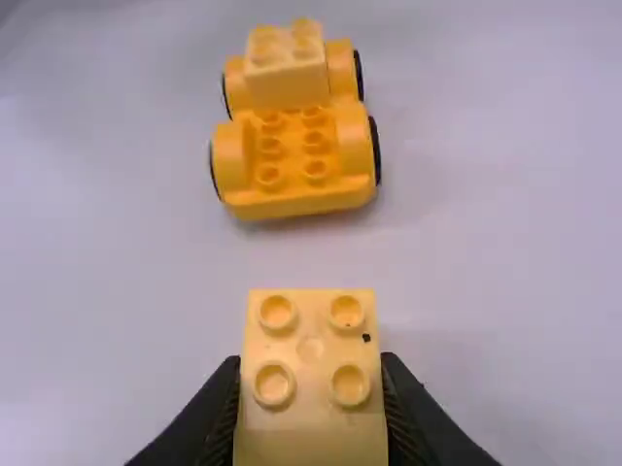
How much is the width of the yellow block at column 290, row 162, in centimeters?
5.6
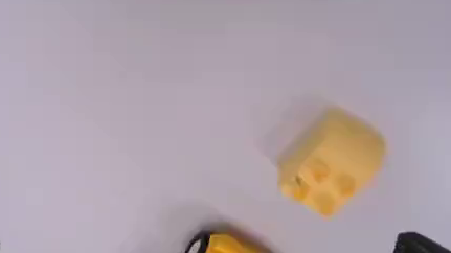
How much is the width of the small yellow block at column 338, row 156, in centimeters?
5.2
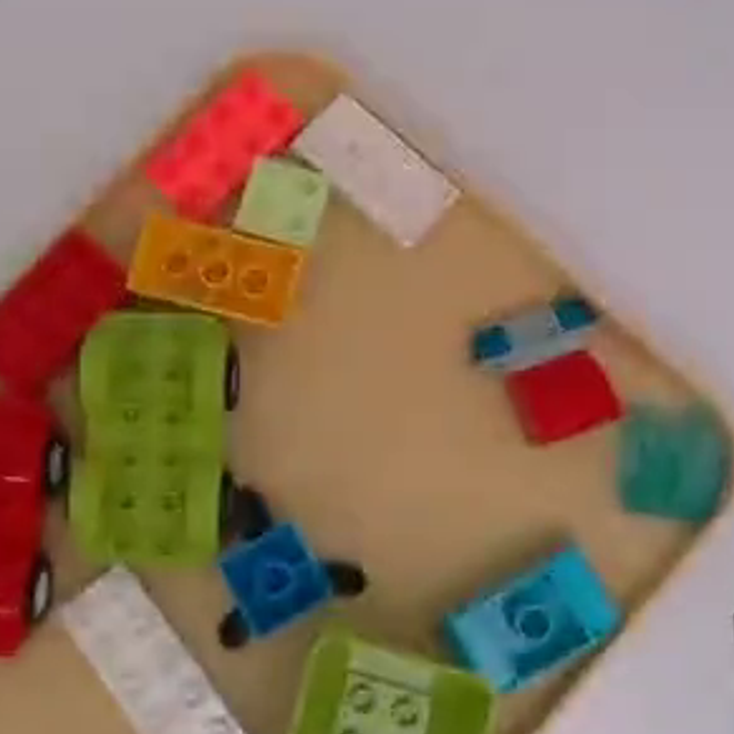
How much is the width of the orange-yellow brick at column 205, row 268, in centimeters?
3.2
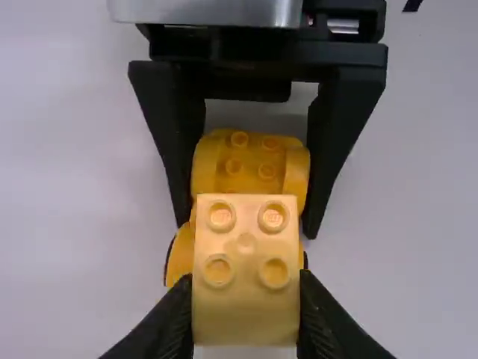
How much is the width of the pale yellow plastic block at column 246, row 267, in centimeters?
3.1
